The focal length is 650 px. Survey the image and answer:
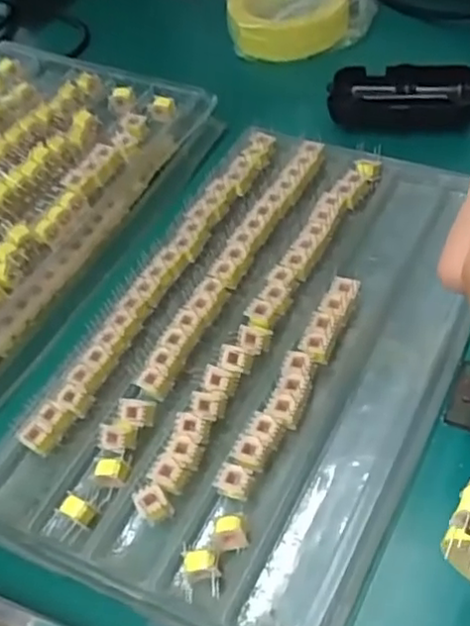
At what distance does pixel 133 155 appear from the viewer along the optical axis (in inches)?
18.66

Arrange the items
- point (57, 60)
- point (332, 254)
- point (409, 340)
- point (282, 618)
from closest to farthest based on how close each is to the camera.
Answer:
point (282, 618) < point (409, 340) < point (332, 254) < point (57, 60)

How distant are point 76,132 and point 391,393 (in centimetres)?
29.2

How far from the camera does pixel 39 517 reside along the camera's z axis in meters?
0.345

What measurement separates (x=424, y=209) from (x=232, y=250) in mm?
132

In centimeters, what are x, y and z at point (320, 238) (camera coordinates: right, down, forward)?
(5.5, -4.6, 40.8)

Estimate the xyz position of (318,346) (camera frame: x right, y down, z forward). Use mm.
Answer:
(47, 19, 357)

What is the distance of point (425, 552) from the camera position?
11.86 inches

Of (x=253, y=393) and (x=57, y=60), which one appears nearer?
(x=253, y=393)

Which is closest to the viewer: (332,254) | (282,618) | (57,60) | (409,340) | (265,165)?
(282,618)

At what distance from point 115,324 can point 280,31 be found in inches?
12.10

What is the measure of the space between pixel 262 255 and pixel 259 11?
25.8 centimetres

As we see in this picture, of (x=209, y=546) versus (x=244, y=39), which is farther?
(x=244, y=39)

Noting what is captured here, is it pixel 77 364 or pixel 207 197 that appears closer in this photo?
pixel 77 364

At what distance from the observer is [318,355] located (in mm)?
355

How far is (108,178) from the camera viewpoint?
46.9 centimetres

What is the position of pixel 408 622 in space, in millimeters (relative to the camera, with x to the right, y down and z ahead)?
(80, 144, 282)

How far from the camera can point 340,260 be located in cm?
41.4

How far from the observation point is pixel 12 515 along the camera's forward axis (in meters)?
0.357

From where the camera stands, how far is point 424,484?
1.052ft

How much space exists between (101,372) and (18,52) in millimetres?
318

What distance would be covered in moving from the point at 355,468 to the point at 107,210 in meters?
0.260

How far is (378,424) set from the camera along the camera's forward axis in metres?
0.341
